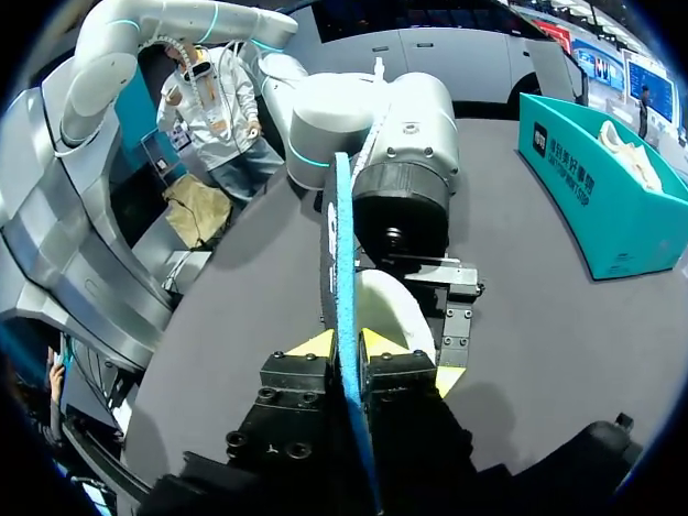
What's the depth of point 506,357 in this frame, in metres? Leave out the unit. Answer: 0.164
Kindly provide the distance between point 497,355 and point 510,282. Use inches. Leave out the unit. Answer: 3.5
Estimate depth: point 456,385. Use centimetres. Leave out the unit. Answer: 16.6
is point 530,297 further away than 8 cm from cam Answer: Yes.
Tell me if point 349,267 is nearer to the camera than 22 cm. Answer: Yes.
